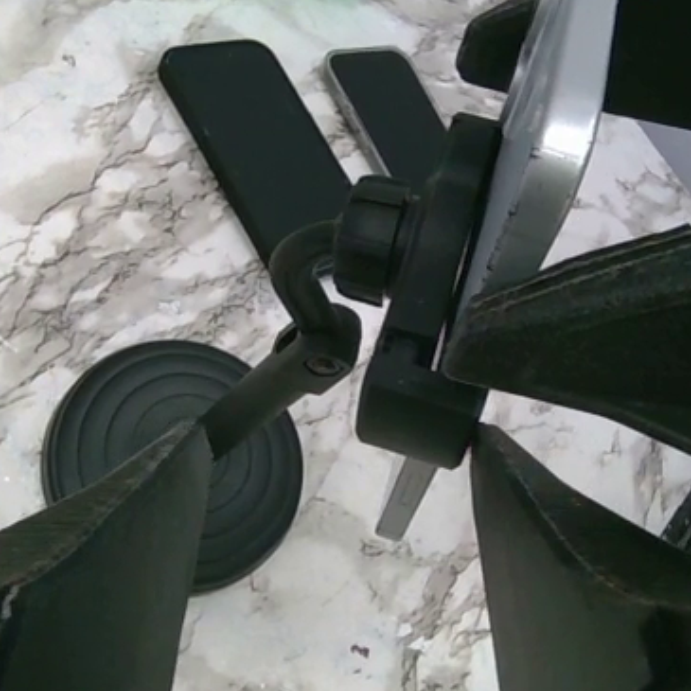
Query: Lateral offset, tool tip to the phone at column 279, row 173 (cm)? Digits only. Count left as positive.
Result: 4.4
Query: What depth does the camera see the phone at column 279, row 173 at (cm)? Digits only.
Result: 41.2
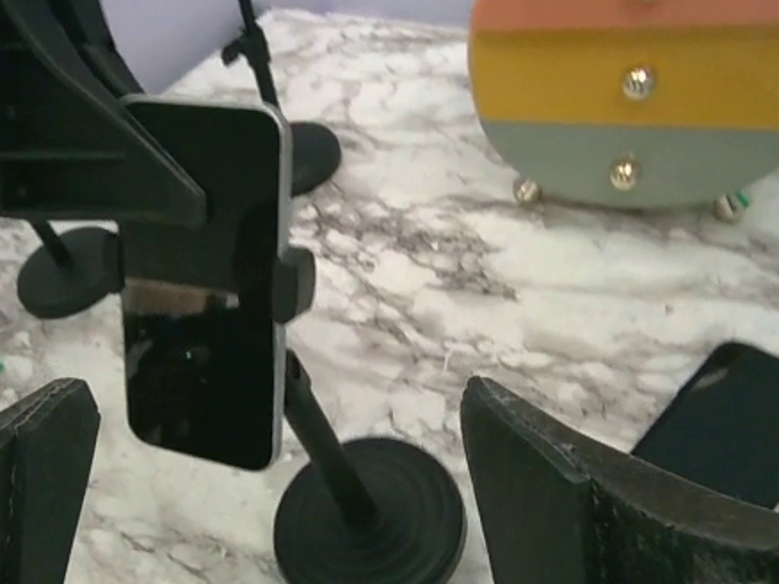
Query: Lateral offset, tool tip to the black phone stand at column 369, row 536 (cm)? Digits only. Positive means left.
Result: -4.4
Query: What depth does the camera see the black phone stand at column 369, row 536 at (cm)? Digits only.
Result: 38.6
